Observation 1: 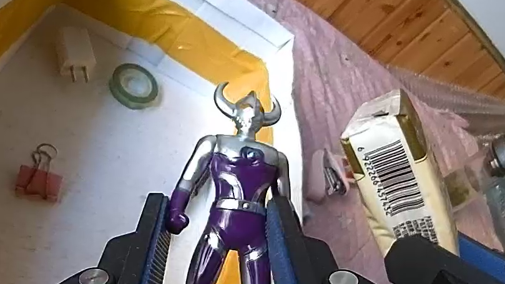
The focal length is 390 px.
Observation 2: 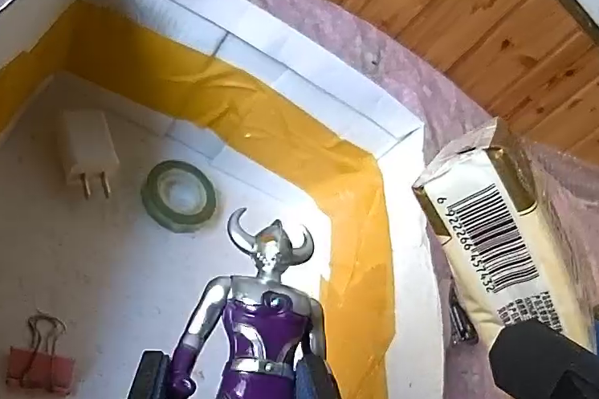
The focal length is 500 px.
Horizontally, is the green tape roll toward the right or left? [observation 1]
left
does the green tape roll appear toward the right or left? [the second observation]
left
